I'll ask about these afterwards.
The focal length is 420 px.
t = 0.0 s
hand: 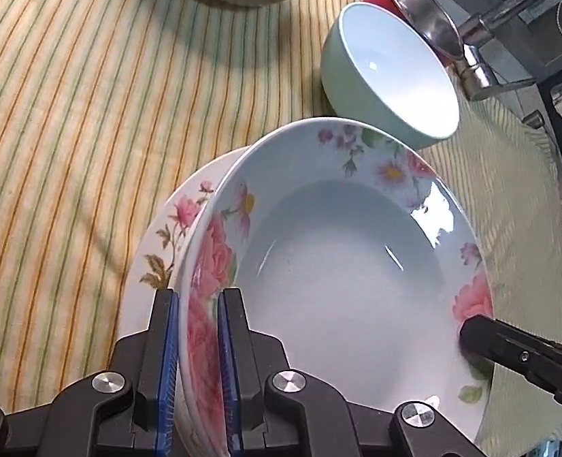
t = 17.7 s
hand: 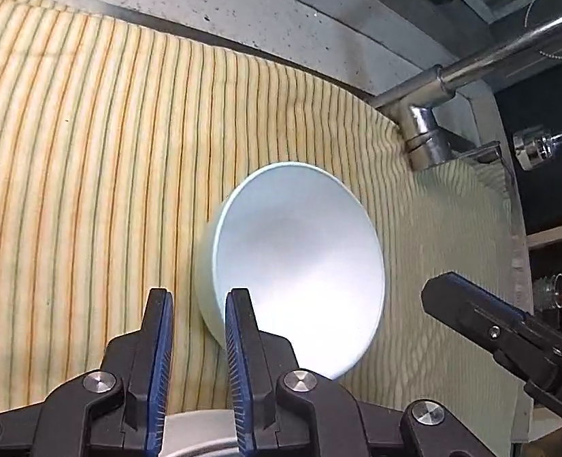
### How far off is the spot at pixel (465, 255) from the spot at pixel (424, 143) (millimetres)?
153 millimeters

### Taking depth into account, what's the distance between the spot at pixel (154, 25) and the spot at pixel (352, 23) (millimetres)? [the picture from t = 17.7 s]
269 millimeters

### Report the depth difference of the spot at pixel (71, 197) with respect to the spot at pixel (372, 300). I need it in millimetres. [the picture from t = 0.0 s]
-29 millimeters

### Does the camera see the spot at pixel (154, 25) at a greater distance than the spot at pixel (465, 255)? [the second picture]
no

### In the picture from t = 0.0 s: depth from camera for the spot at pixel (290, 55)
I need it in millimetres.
283 millimeters

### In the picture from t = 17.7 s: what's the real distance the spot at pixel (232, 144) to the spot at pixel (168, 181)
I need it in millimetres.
55 millimeters

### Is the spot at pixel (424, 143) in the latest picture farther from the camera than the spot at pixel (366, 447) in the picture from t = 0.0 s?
yes

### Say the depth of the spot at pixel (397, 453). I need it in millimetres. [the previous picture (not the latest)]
70 millimeters

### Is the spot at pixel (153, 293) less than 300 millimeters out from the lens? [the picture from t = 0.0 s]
yes

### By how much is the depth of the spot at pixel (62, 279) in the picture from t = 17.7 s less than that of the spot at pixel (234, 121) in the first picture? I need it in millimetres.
58 millimeters

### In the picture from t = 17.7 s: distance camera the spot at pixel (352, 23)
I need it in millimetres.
455 millimeters

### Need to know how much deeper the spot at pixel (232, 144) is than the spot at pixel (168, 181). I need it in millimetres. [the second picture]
35 millimeters

